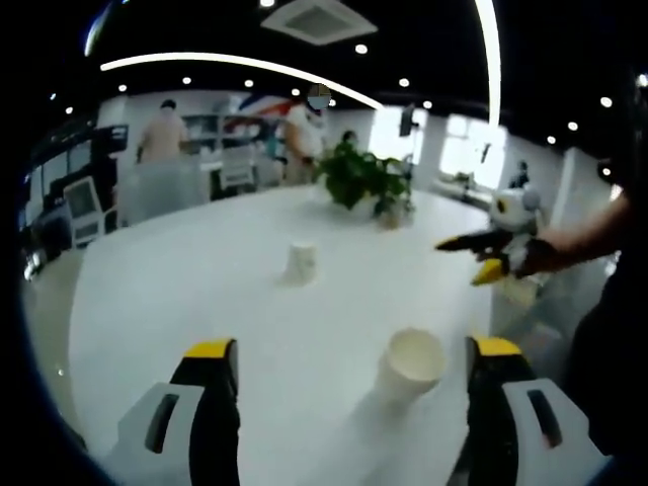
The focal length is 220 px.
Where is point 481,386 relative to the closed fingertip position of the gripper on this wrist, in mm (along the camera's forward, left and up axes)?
(-63, -58, -6)

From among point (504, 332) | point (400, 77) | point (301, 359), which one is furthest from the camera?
point (400, 77)

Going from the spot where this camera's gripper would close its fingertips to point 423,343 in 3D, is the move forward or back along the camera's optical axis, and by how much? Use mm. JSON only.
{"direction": "forward", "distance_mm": 91}

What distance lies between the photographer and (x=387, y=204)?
84.8 centimetres

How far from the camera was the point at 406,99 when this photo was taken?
4267 millimetres

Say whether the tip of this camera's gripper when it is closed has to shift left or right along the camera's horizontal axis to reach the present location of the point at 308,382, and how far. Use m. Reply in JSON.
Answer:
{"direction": "left", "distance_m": 0.049}

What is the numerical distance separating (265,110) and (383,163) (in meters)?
5.25

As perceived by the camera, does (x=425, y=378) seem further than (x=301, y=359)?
No

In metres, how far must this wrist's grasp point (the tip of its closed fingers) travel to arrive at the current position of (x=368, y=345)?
0.23

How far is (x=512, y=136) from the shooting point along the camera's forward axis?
3274 mm

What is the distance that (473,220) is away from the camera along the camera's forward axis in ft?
4.05

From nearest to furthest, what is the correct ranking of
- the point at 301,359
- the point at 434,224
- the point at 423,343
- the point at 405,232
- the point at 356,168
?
the point at 423,343 < the point at 301,359 < the point at 356,168 < the point at 405,232 < the point at 434,224

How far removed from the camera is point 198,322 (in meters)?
0.30

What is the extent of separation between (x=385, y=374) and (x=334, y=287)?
0.28 meters

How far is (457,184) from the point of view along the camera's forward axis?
11.110 ft

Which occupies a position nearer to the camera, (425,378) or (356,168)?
(425,378)

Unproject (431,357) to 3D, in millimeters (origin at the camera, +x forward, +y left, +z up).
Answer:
(202, -94, -120)

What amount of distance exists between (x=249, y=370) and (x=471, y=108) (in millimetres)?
5752

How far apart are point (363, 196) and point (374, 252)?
0.28 m

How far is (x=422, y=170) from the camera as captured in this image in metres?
4.80

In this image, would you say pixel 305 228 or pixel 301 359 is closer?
pixel 301 359

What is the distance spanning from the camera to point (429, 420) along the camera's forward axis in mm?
205

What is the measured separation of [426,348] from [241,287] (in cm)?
37.2

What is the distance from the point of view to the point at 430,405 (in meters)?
0.23

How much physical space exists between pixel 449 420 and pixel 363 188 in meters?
0.75

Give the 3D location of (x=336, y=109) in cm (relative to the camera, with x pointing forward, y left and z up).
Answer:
(534.1, 27.2, 404.6)

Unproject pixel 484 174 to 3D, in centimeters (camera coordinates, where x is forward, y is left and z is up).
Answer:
(396.5, -315.3, 168.8)
